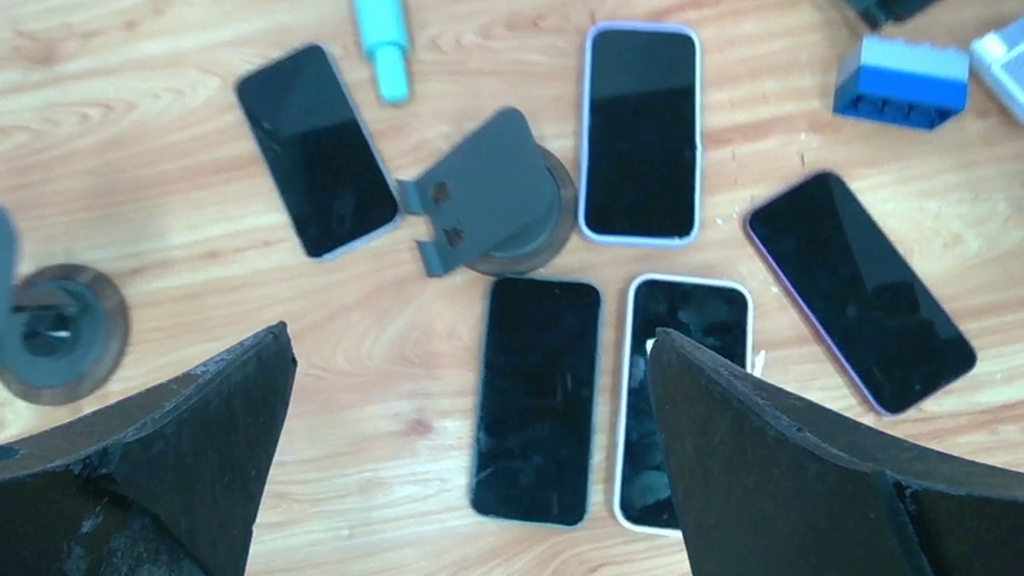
Input: Turn this picture through a full turn: is the black phone near x=311, y=135 then on the right or left of it?
Output: Left.
Input: Suppose the left side of the image were blacked out. Would the black phone near x=311, y=135 be hidden?
Output: Yes.
